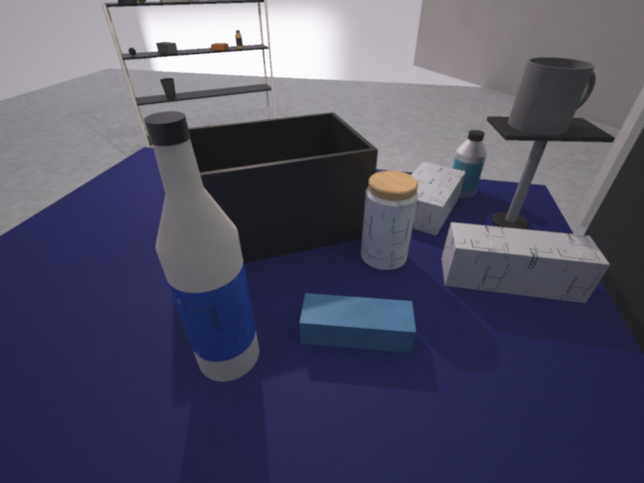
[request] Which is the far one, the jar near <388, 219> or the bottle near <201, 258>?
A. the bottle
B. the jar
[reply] B
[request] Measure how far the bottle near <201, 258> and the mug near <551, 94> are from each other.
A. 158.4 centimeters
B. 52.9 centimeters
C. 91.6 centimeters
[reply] B
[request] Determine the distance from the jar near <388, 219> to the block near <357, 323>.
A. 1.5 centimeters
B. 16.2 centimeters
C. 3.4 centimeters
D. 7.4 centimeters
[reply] B
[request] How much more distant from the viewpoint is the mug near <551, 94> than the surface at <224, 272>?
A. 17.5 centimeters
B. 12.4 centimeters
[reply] A
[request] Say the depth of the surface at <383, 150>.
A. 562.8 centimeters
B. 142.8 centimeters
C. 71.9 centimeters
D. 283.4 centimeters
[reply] D
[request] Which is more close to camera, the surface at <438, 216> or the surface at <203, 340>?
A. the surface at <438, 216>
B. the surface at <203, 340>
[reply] B
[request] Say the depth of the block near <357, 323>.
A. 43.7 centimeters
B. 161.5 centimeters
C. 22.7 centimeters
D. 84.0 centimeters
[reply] A
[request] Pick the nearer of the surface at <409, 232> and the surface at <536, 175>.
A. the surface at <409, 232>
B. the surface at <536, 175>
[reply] A
